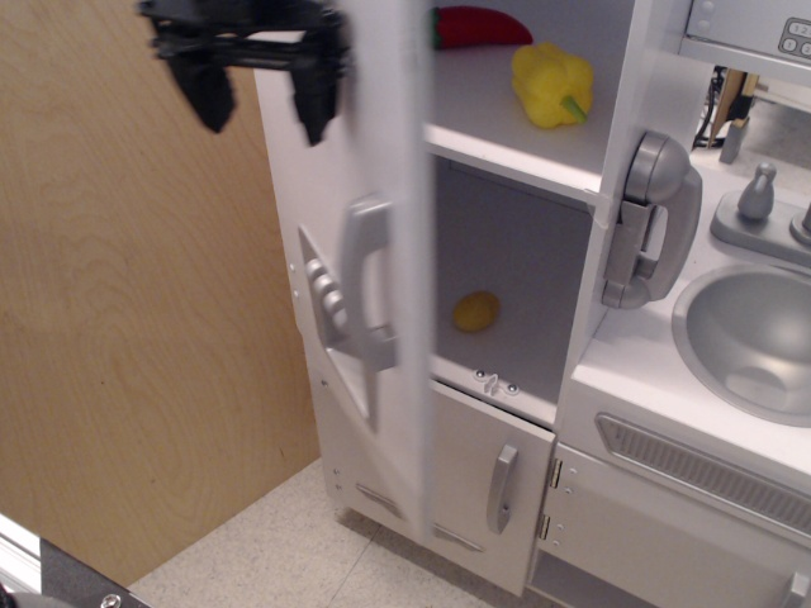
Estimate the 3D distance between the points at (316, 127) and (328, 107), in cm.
2.2
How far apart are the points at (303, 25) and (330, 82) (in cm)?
3.3
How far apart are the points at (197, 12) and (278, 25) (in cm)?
4.2
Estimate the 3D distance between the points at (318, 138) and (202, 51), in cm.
6.8
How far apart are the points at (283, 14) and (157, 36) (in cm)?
7.2
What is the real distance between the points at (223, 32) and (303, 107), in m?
0.048
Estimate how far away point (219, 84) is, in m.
0.396
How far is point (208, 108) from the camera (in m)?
0.389
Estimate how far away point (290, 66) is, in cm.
35.1
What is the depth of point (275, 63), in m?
0.362
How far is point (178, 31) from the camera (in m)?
0.362
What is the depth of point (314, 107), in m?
0.364
